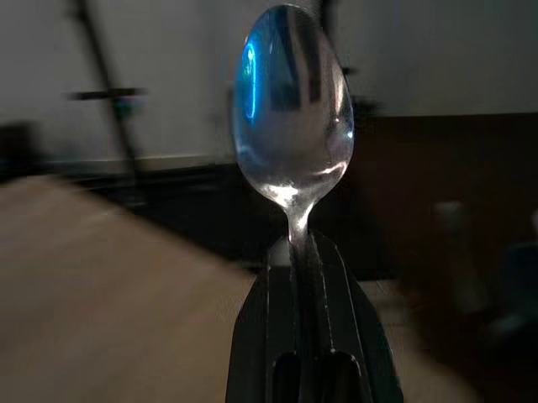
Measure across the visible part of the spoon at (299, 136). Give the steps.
Actual size ≈ 4.1 cm
Edges: (234, 136), (353, 136)
Apparent size = 353 - 234 = 119 px
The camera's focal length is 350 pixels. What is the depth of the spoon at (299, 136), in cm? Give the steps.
Distance = focal length * actual size / apparent size = 350 * 4.1 / 119 = 12.1 cm
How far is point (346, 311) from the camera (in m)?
0.071
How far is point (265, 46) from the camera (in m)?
0.116
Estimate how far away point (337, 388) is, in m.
0.064
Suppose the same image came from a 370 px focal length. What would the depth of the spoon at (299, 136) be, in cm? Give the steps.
Distance = focal length * actual size / apparent size = 370 * 4.1 / 119 = 12.7 cm
